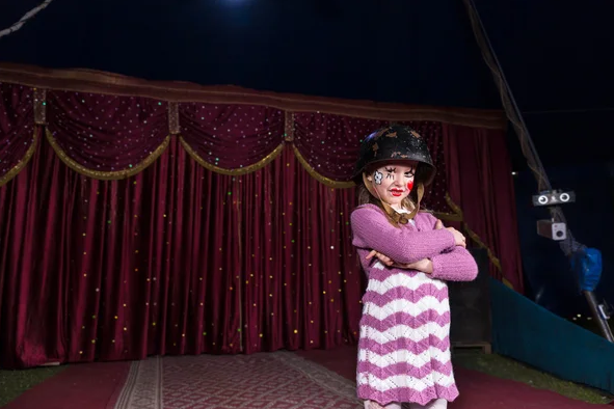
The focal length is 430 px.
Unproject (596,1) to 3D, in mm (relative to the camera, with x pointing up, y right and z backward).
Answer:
(1471, 2099, -3094)

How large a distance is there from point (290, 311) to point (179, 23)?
9.05 feet

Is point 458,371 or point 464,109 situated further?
point 464,109

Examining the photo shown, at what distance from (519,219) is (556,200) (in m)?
2.67

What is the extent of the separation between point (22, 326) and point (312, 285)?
2.53 metres

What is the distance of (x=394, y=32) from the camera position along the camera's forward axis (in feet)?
11.9

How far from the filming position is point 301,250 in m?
4.36

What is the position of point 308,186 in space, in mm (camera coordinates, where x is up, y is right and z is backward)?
(191, 11, -4496)

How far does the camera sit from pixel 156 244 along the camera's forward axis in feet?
12.8

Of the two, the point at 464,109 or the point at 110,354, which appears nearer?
the point at 110,354

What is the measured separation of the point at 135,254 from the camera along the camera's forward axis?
12.7ft

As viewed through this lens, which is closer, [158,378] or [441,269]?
[441,269]

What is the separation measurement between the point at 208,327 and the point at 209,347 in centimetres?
18

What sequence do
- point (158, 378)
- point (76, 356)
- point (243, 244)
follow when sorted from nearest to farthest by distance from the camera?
point (158, 378) → point (76, 356) → point (243, 244)

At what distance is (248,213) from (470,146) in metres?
2.68

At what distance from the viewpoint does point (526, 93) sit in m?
4.26

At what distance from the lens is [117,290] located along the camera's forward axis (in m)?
3.77

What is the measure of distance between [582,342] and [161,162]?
3.57 meters

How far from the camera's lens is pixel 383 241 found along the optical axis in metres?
1.10

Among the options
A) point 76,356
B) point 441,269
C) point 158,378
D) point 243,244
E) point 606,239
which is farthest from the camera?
point 606,239

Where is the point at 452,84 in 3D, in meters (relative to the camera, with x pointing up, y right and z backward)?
(1.23, 1.49, -4.38)

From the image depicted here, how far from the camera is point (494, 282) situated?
346 cm

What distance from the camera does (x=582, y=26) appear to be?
3336 mm
